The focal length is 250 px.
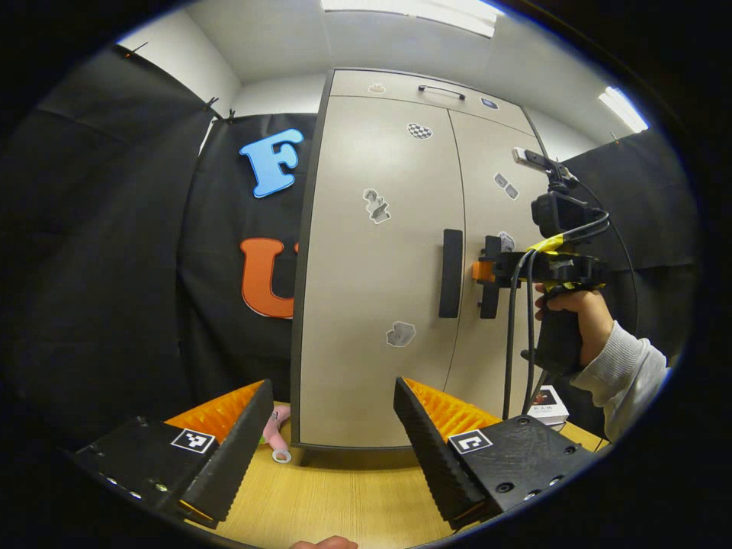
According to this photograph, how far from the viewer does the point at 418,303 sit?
37.2cm

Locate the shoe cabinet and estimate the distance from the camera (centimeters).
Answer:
(380, 290), 36.8 centimeters

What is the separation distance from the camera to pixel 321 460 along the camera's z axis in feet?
1.282

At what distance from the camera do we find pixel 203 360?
688 mm

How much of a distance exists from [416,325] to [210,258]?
28.34 inches

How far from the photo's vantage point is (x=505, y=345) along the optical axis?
0.380m

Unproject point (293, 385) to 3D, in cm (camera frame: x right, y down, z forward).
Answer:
(-11.5, 20.9, 35.1)

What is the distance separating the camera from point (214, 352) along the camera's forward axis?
71.3cm

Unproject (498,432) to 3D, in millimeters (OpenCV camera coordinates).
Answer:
(56, 71, 67)

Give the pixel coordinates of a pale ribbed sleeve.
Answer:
(624, 373)

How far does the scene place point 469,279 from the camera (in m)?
0.378

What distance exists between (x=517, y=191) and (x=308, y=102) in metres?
1.067

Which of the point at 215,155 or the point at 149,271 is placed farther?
the point at 215,155

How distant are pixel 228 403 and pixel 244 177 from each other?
92.1 cm

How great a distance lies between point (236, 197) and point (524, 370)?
3.374ft

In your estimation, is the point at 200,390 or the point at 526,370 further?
the point at 200,390

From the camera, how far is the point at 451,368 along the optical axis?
0.372 meters

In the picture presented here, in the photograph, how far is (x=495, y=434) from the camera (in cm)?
6.7
